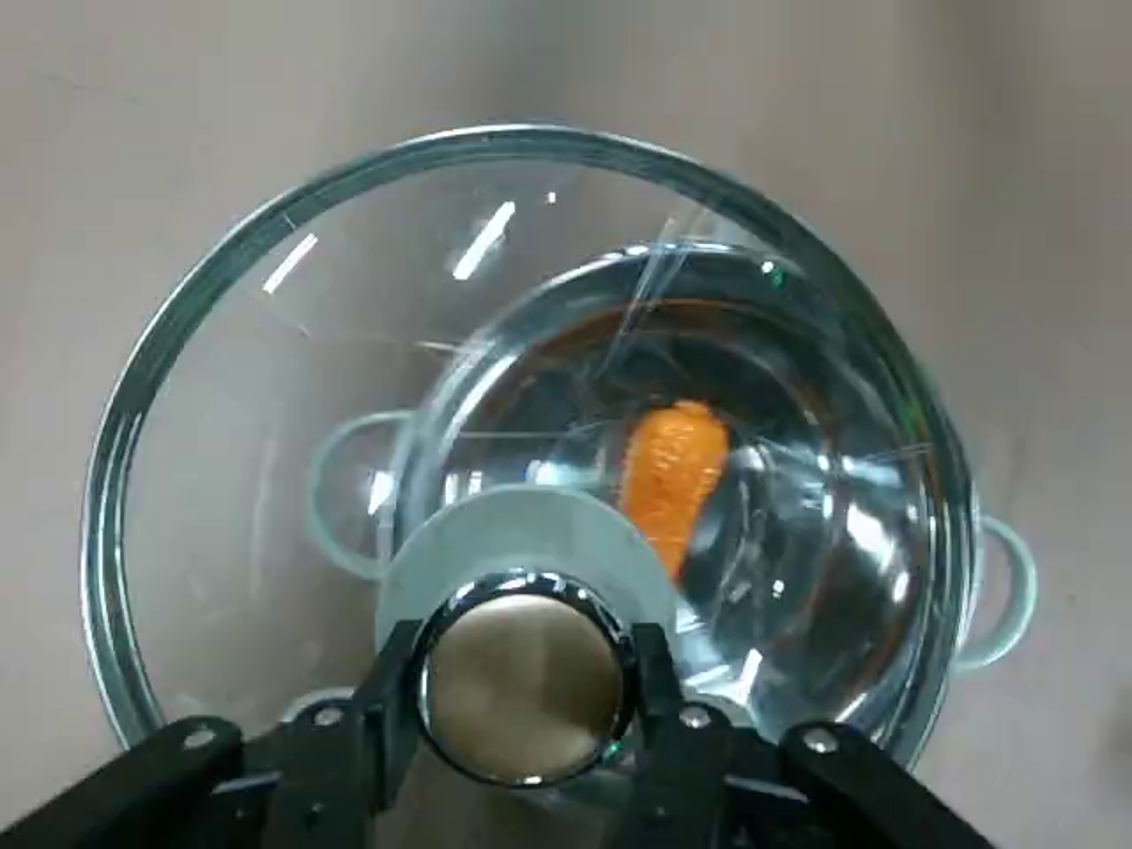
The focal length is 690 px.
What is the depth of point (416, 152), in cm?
18.6
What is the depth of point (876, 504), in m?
0.220
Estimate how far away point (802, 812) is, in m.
0.095
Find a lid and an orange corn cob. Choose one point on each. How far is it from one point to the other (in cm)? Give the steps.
Lid: pixel (260, 496), depth ≈ 34.4 cm
Orange corn cob: pixel (678, 446), depth ≈ 29.7 cm
Difference across the image ≈ 20.4 cm
Depth difference = 34.4 − 29.7 = 4.7 cm
Total distance = √(difference across the image² + depth difference²) = √(20.4² + 4.7²) = 20.9 cm
